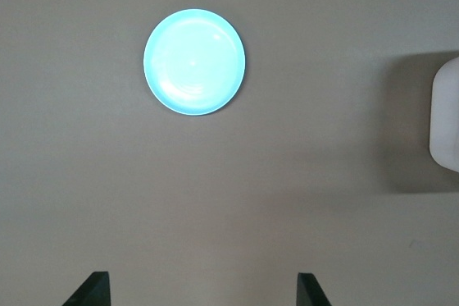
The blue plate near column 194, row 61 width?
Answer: About 7.4 in
